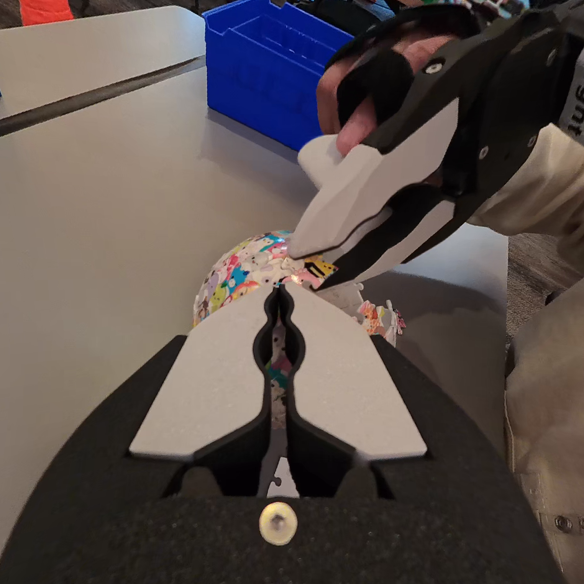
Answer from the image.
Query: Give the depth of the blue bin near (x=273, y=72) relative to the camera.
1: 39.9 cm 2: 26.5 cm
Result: 1
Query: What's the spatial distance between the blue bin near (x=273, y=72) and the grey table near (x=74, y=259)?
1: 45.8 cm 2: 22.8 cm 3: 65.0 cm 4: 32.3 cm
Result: 4
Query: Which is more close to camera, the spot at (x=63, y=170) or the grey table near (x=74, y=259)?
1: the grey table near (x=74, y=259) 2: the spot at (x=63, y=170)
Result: 1
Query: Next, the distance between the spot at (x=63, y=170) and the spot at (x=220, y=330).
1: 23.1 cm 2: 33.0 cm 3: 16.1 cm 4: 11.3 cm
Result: 2
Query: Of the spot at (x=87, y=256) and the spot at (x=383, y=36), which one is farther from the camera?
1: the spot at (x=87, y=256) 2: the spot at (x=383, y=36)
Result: 1
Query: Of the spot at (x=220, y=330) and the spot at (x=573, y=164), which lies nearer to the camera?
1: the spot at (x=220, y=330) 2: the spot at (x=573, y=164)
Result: 1
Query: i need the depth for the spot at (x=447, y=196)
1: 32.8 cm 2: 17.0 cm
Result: 2
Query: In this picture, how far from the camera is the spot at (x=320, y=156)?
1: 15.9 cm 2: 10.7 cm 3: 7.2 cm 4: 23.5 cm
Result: 1
